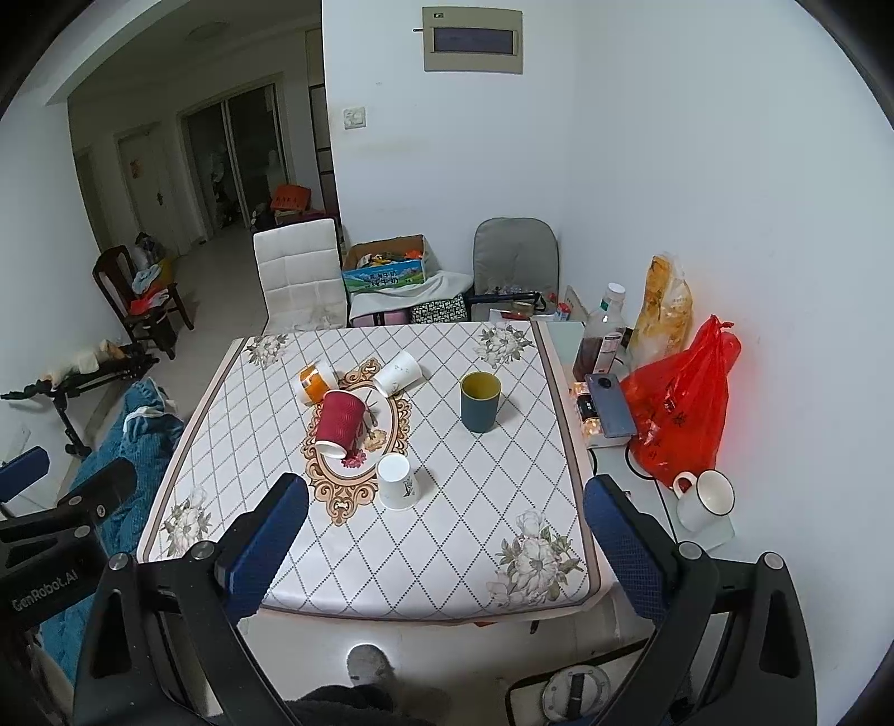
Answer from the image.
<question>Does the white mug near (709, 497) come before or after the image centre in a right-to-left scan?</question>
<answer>before</answer>
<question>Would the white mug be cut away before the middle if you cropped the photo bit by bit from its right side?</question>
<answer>yes</answer>
